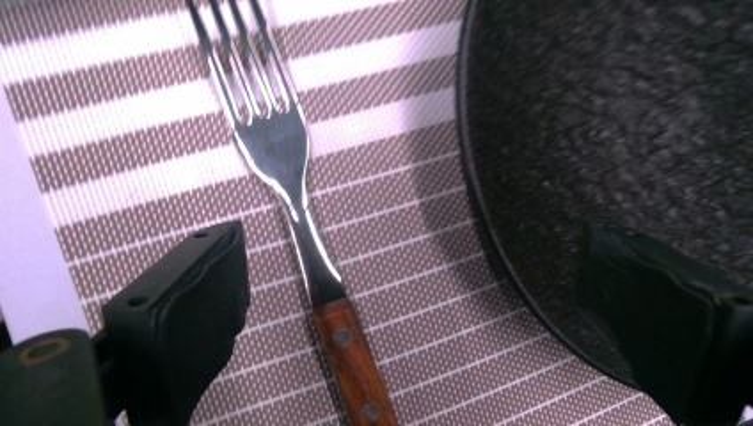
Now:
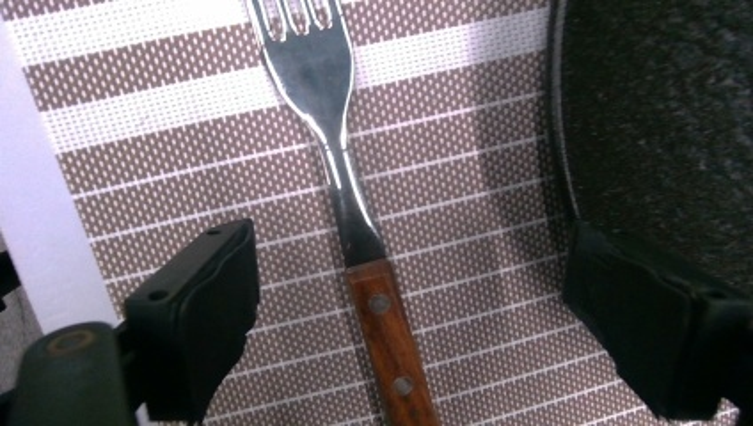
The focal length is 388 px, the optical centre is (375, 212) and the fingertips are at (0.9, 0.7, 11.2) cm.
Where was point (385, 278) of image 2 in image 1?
[346, 314]
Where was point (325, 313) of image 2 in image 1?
[298, 352]
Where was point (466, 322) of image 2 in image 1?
[424, 350]
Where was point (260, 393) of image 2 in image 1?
out of view
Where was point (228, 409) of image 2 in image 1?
out of view
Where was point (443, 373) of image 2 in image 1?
[408, 400]
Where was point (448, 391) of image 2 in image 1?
[415, 417]
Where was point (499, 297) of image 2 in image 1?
[451, 324]
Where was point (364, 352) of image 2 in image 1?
[335, 385]
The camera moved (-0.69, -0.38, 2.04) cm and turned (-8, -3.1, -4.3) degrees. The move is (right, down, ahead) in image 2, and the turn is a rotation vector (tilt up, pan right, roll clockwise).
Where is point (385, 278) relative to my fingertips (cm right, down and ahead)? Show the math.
Match in image 1: (346, 314)
Lens distortion: small
Without the rotation = (346, 314) rotated by (8, 3.1, 4.3) degrees = (362, 256)
Parallax in x = 362 - 385 = -23 px
Pixels from centre = 362 - 375 = -13 px
Depth = (focal length * move right - pixels from centre * move ahead) / parallax = (388 * (-0.69) - (-13) * 2.04) / (-23) = (-267.72 - (-26.52)) / (-23) = -241.2 / (-23) = 10.5 cm
Right of the camera = (x - centre x) * depth / focal length = (385 - 375) * 10.5 / 388 = 0.3 cm
Down from the camera = (y - centre y) * depth / focal length = (278 - 212) * 10.5 / 388 = 1.8 cm
From the fingertips = (right, down, depth) - fingertips = (0.3, 1.8, 10.5) - (0.9, 0.7, 11.2) = (-0.6, 1.1, -0.7) cm
Between the fingers? yes
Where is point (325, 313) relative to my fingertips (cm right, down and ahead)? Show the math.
Match in image 1: (298, 352)
Lens distortion: small
Without the rotation = (298, 352) rotated by (8, 3.1, 4.3) degrees = (314, 287)
Parallax in y = 287 - 313 = -26 px
Pixels from centre = 287 - 212 = 75 px
Depth = (focal length * move down - pixels from centre * move ahead) / parallax = (388 * (-0.38) - 75 * 2.04) / (-26) = (-147.44 - 153) / (-26) = -300.44 / (-26) = 11.6 cm
Right of the camera = (x - centre x) * depth / focal length = (325 - 375) * 11.6 / 388 = -1.5 cm
Down from the camera = (y - centre y) * depth / focal length = (313 - 212) * 11.6 / 388 = 3.0 cm
From the fingertips = (right, down, depth) - fingertips = (-1.5, 3.0, 11.6) - (0.9, 0.7, 11.2) = (-2.4, 2.3, 0.4) cm
Between the fingers? no
